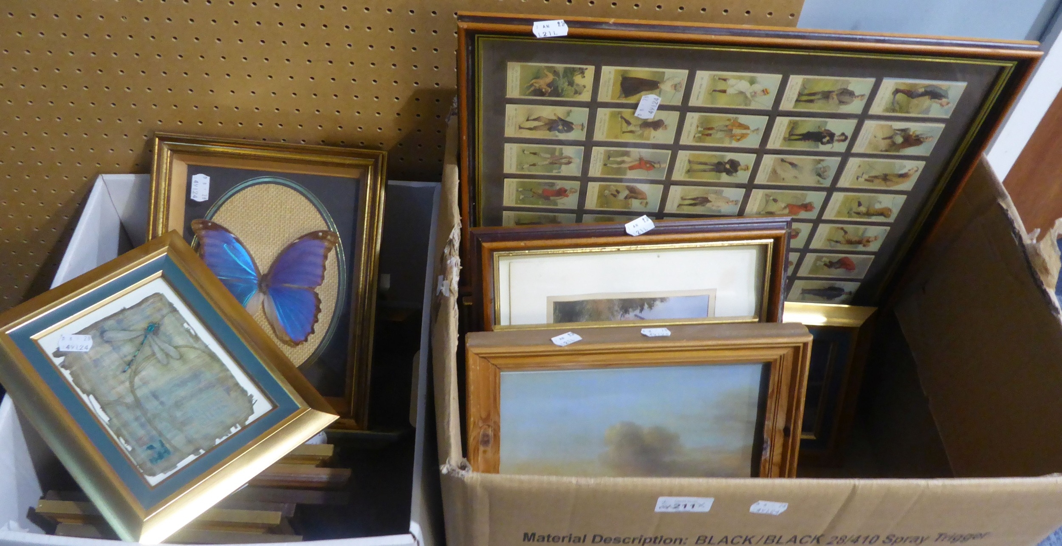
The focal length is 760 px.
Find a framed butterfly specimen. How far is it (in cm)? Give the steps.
Position in the image: (285, 244)
Endpoints: (206, 138), (365, 427)
Apparent size = √((365 - 206)² + (427 - 138)²) = 330 px
Real size ≈ 29.4 cm
Distance from the camera = focal length × real size / apparent size = 760 × 29.4 / 330 = 67.7 cm
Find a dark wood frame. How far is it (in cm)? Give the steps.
Position in the image: (789, 43)
Endpoints: (458, 68), (1006, 111)
Apparent size = √((1006 - 458)² + (111 - 68)²) = 550 px
Real size ≈ 38.5 cm
Distance from the camera = focal length × real size / apparent size = 760 × 38.5 / 550 = 53.2 cm
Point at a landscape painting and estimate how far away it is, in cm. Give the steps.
Position in the image: (633, 422)
Endpoints: (501, 426), (756, 417)
Apparent size = √((756 - 501)² + (426 - 417)²) = 255 px
Real size ≈ 20.4 cm
Distance from the camera = focal length × real size / apparent size = 760 × 20.4 / 255 = 60.8 cm
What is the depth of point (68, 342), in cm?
57.4
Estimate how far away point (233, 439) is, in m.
0.565
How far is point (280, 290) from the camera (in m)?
0.671
